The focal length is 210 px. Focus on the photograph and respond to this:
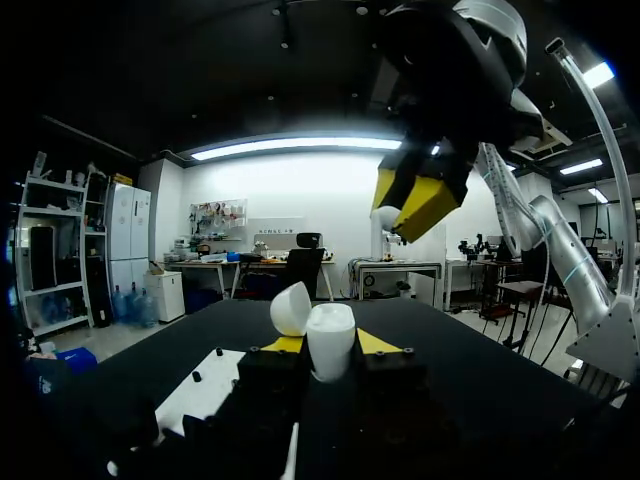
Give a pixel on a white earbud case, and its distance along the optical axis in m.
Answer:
[330, 339], 0.088 m

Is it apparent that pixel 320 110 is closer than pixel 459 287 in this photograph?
Yes

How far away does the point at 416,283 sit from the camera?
10.378 feet

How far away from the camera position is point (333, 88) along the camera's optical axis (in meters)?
2.40

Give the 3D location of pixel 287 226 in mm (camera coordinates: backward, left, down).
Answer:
(-3089, 706, -379)

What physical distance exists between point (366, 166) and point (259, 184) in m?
1.74

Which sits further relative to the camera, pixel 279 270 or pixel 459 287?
pixel 459 287

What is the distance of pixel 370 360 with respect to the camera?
0.233ft

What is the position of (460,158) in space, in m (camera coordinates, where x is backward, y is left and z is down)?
(-0.092, -0.068, -0.051)

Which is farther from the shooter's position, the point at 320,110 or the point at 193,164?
the point at 193,164

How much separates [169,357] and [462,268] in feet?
12.30

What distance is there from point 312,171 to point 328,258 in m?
1.41

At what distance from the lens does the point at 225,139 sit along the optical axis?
9.233ft

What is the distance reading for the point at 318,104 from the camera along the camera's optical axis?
2.67m

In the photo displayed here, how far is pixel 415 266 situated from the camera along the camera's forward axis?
2217 mm

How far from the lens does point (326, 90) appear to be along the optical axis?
2.44 m

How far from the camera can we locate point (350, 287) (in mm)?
3021

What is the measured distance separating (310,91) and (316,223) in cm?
206.3
